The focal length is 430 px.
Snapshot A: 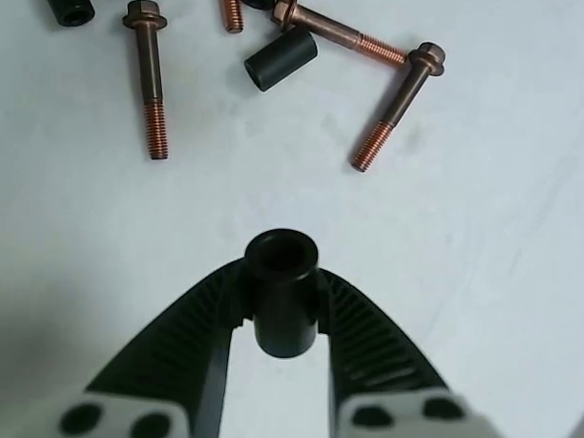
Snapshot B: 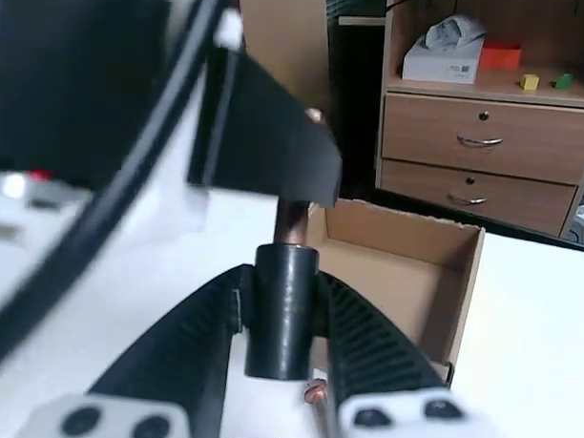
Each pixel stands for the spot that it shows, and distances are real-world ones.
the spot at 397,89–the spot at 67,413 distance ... 40.7 inches
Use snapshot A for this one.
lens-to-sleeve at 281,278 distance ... 4.6 inches
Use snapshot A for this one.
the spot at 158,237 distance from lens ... 8.6 inches
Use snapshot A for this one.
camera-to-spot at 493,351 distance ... 9.8 inches
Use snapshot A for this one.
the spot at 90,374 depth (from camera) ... 8.7 inches
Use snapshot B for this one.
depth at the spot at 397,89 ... 39.7 inches
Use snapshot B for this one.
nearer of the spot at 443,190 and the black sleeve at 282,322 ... The black sleeve at 282,322
